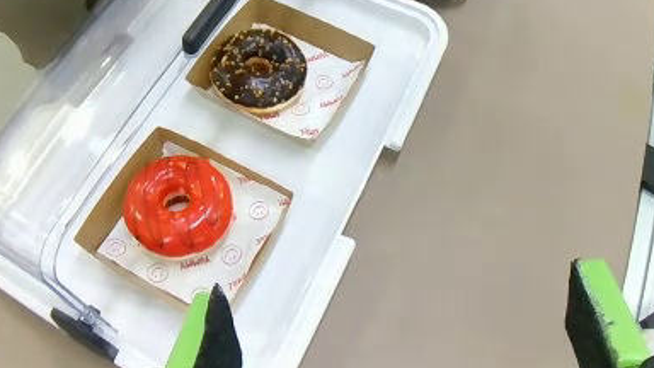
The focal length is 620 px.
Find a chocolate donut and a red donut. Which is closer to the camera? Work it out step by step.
Chocolate donut: at (261, 69), depth ≈ 58.6 cm
Red donut: at (177, 205), depth ≈ 50.3 cm
Depths: 50.3 < 58.6
Closer: red donut
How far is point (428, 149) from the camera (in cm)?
58.7
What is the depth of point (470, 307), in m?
0.504
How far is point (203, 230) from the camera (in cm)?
48.5
